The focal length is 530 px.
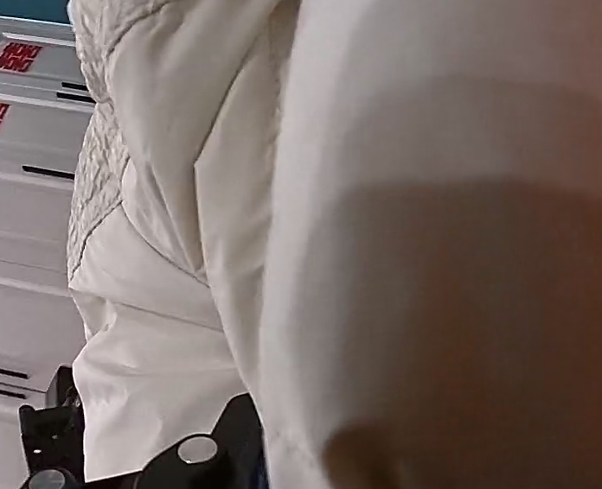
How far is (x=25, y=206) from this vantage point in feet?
5.524

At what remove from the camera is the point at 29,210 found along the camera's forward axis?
168.4 cm

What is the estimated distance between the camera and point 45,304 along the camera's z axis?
5.060ft

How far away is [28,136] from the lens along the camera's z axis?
183.0 centimetres

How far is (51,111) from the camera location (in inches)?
75.49

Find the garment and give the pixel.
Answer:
(489, 166)
